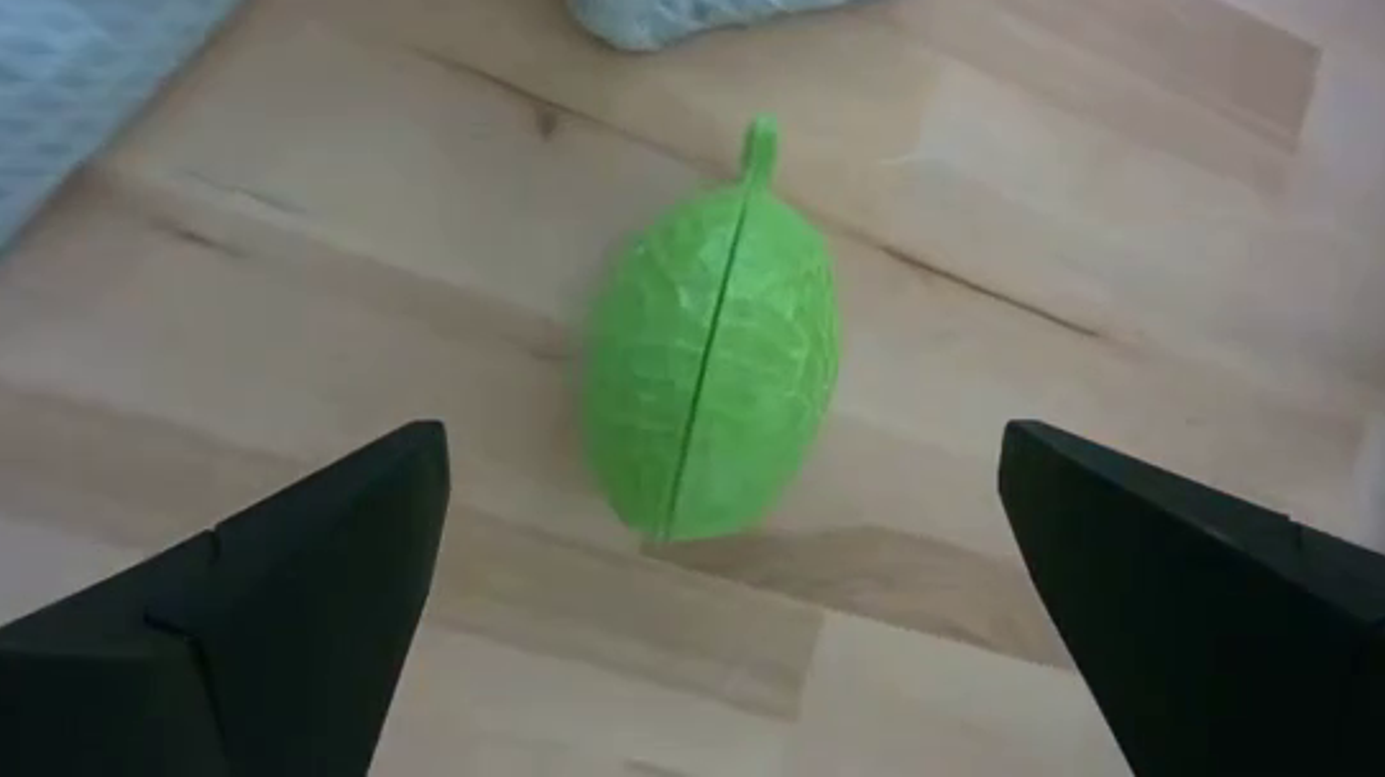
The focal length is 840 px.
To grasp the green bumpy toy fruit, what opening width is needed? Answer in a sentence.
Answer:
To fit around the green bumpy toy fruit, the fingers should spread 0.046m.
